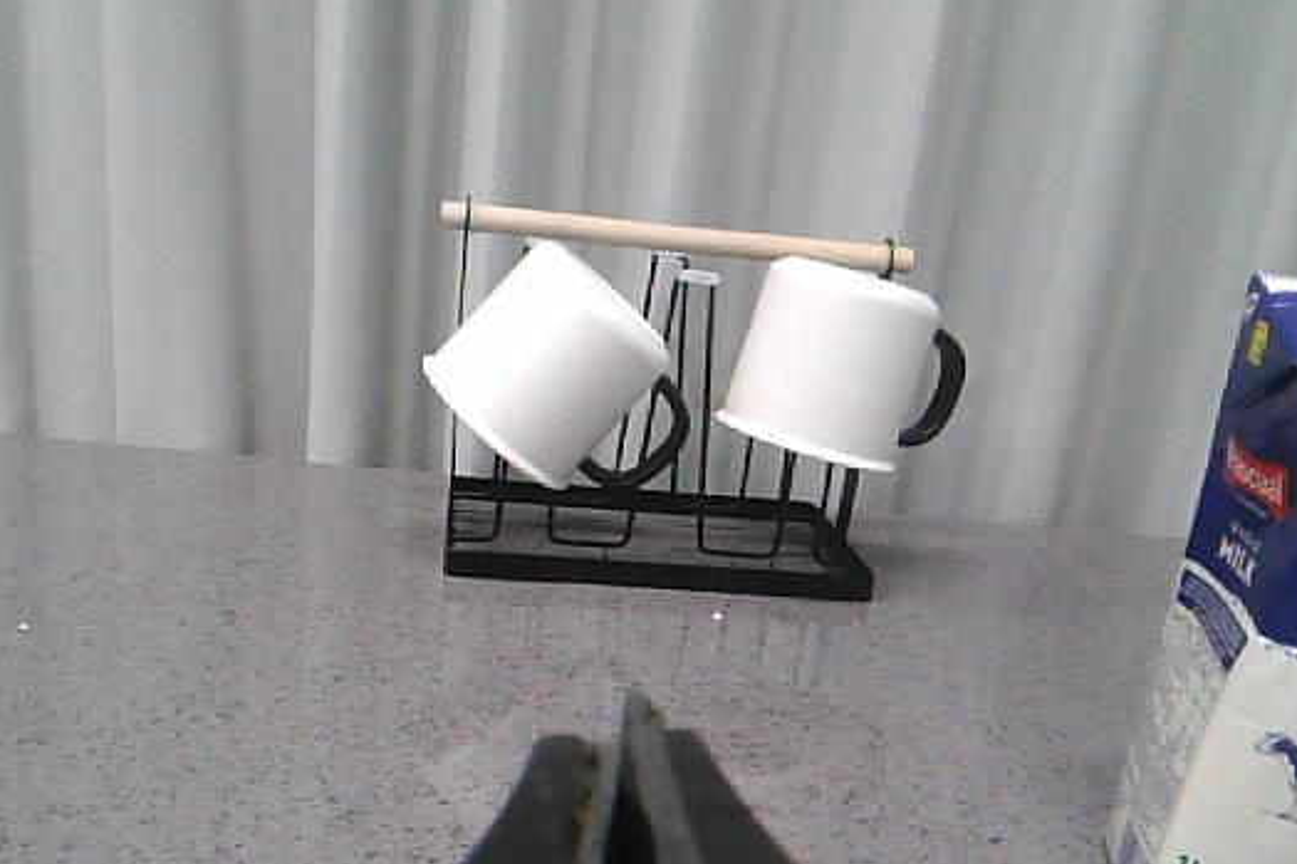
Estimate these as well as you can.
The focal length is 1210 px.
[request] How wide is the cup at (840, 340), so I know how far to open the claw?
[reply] ~87 millimetres
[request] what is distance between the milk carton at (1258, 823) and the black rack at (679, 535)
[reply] ~394 millimetres
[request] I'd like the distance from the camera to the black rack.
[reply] ~710 millimetres
